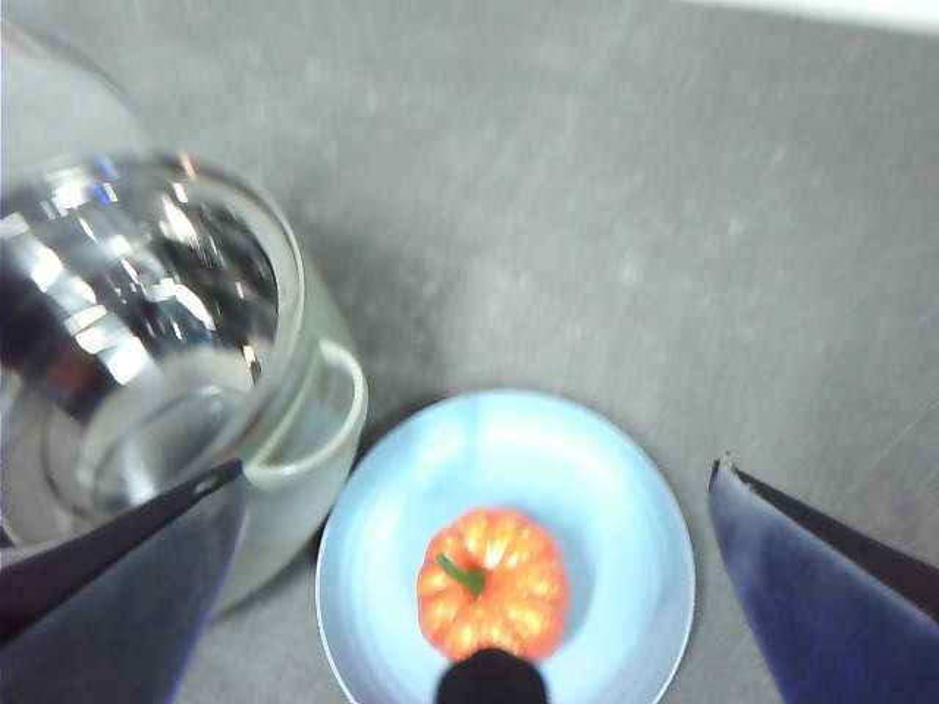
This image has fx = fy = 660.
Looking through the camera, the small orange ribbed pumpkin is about 316 mm away.
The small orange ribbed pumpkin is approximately 72 mm in width.
